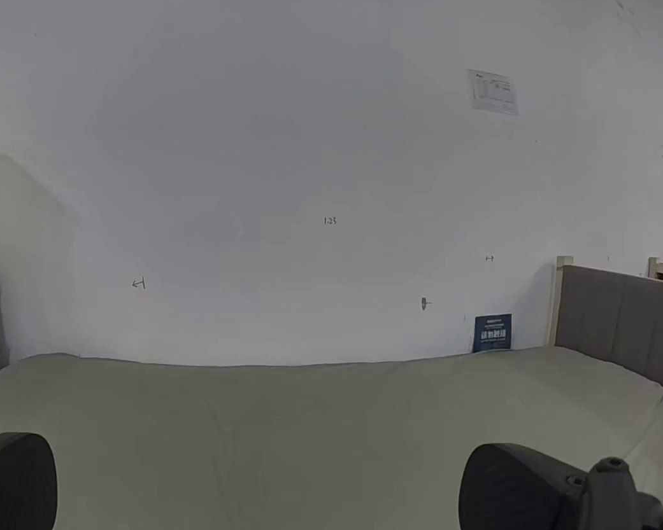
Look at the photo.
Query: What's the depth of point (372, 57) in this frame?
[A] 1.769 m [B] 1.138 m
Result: [B] 1.138 m
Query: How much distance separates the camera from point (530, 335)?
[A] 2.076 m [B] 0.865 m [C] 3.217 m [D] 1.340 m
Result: [D] 1.340 m
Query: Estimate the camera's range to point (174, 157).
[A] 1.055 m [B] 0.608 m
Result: [A] 1.055 m
